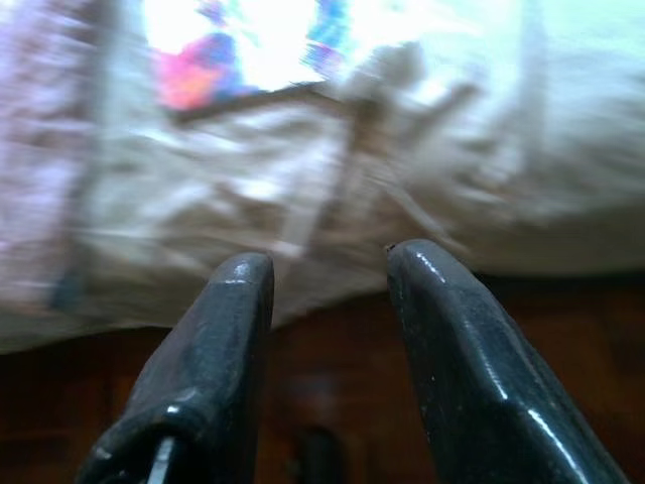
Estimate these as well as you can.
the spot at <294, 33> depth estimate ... 32.9 centimeters.
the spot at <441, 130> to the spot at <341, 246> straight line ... 13.0 centimeters.
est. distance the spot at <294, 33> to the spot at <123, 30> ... 15.0 centimeters.
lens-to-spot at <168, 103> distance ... 33.7 centimeters.
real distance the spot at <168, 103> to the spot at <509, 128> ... 28.2 centimeters.
